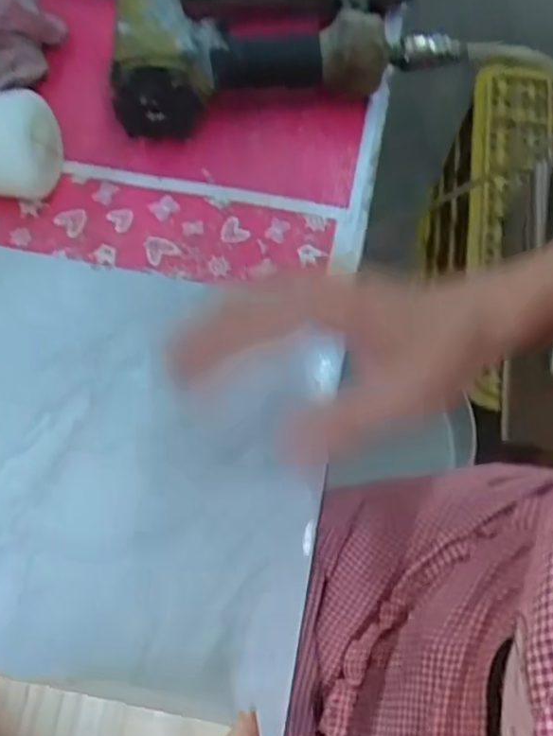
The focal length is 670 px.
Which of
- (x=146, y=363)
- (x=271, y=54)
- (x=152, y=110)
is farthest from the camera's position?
(x=271, y=54)

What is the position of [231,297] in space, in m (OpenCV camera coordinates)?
(-0.027, -0.042, 0.410)

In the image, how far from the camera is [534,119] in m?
1.069

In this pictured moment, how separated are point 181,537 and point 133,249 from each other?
0.206 metres

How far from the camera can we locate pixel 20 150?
43.9cm

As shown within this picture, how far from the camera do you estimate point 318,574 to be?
43.9 centimetres

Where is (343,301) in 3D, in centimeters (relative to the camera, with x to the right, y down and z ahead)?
(3.4, -3.3, 35.0)

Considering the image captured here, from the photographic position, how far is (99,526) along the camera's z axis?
0.371 metres

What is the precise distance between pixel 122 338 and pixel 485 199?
28.39 inches

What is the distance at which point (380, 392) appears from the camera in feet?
0.985

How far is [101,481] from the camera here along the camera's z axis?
0.381 meters

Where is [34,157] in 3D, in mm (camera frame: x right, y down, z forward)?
(-157, -135, 444)

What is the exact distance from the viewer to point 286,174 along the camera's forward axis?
540mm

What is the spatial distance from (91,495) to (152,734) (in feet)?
0.573

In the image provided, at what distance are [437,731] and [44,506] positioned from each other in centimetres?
24.7

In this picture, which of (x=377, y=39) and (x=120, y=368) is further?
(x=377, y=39)

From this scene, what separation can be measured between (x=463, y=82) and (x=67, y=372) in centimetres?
85.5

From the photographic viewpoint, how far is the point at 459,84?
104.1cm

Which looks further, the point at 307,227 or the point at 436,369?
the point at 307,227

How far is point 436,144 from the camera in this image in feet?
3.841

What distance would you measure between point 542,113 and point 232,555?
96.2 centimetres

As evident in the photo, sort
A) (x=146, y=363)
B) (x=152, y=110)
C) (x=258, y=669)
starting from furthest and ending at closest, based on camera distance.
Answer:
(x=152, y=110) > (x=146, y=363) > (x=258, y=669)

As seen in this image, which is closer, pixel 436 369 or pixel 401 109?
pixel 436 369
